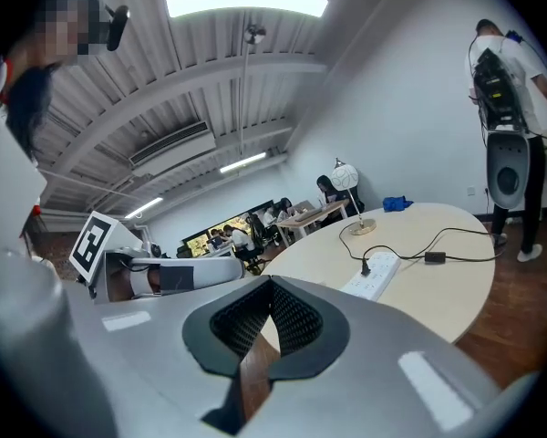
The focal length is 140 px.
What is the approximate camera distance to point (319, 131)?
7.449 feet

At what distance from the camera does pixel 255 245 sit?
2684 millimetres

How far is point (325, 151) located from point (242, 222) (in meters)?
2.904

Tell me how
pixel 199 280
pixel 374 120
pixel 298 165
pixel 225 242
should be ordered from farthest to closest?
1. pixel 298 165
2. pixel 225 242
3. pixel 374 120
4. pixel 199 280

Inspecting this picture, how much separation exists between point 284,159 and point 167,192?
371.4 centimetres

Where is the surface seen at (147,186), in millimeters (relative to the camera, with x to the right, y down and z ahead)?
(-2818, -695, 2381)

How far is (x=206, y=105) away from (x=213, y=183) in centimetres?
230.3

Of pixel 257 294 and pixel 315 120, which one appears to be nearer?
pixel 257 294

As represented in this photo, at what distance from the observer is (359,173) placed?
1941mm

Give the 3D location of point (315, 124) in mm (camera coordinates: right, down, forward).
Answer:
(813, -1801, 2243)

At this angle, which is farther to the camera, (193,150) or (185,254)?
(185,254)

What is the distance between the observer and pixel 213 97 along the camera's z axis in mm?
1510

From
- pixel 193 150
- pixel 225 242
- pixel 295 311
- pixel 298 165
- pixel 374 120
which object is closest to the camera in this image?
pixel 295 311

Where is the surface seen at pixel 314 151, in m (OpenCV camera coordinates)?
(0.883, -1.440, 2.664)

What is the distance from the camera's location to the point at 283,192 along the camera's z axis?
14.054 feet

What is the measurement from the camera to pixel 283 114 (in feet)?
8.765

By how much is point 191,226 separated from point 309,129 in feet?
13.556

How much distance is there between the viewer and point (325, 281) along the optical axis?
1.385 ft

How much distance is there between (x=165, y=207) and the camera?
11.465 feet

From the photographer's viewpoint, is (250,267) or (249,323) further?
(250,267)

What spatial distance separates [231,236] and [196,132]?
191.5 centimetres

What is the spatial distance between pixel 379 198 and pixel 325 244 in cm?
177.9

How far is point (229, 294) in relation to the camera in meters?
0.079
